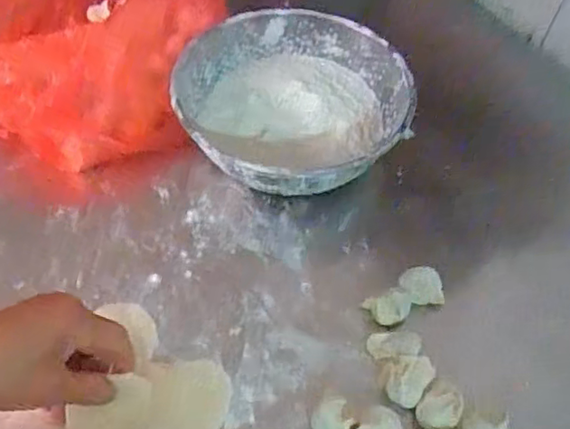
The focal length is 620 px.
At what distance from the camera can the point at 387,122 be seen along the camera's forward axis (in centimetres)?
61.0

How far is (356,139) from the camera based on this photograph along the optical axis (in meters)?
0.618

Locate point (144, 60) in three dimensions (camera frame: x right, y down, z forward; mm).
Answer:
(-141, -156, 626)

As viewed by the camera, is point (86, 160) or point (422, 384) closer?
point (422, 384)

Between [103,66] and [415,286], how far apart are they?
33.7 centimetres

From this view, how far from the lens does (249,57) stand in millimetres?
661

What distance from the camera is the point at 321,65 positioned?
2.185 feet

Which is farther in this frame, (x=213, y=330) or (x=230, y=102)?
(x=230, y=102)

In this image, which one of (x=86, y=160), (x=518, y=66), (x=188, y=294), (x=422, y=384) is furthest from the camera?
(x=518, y=66)

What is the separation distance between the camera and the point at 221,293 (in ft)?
1.791

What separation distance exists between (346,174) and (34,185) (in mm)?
300

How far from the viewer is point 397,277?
1.777ft

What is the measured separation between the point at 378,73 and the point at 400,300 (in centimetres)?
24.7

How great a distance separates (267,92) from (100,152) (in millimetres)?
179

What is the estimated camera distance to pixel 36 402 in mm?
391

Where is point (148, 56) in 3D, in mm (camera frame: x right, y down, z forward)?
(-138, -160, 630)

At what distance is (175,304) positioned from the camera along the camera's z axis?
538 millimetres

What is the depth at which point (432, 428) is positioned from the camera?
467mm

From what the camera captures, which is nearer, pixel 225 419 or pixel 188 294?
pixel 225 419

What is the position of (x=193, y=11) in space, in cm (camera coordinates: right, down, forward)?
(-11.1, -24.7, 75.4)

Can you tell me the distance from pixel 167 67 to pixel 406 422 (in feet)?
1.338

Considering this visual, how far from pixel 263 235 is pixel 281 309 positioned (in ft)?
0.248

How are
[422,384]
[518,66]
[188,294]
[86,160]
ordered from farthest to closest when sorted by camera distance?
1. [518,66]
2. [86,160]
3. [188,294]
4. [422,384]
